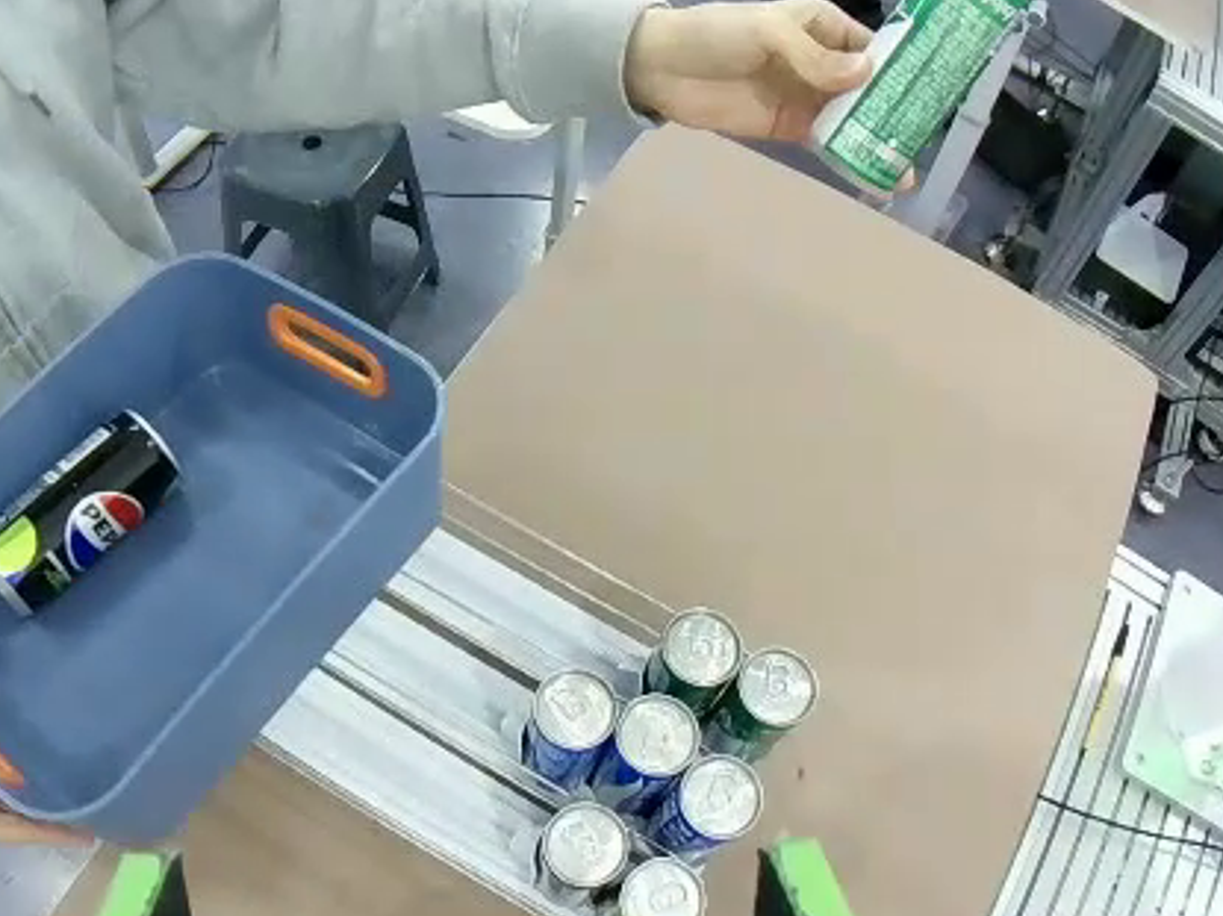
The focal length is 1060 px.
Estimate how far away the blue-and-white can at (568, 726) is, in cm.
64.7
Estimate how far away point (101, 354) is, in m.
0.552
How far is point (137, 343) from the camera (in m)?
0.571
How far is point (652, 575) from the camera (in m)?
0.827
